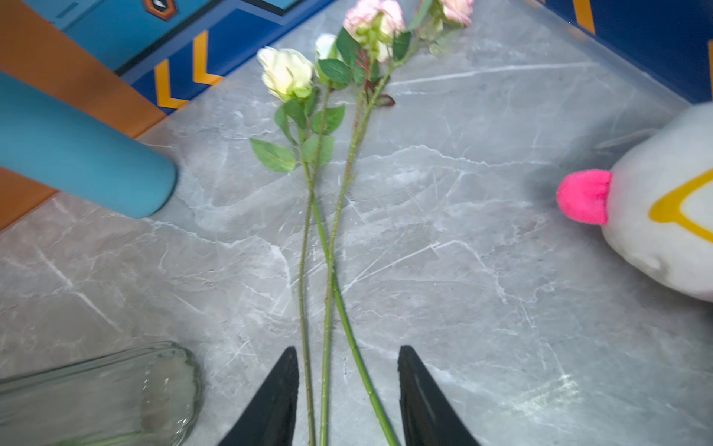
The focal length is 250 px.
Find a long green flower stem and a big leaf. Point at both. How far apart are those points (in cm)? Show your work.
Long green flower stem: pixel (323, 124), depth ≈ 30.3 cm
Big leaf: pixel (278, 158), depth ≈ 27.9 cm
Gap in the image plane ≈ 6.4 cm
Depth gap = 30.3 − 27.9 = 2.4 cm
Straight-line distance = √(gap in the image plane² + depth gap²) = √(6.4² + 2.4²) = 6.8 cm
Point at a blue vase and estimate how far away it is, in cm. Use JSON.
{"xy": [58, 146], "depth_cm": 26.4}
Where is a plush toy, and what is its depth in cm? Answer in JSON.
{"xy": [632, 200], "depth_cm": 15.2}
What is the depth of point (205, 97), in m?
0.442
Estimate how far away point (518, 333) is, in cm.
19.2
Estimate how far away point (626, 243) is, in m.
0.156
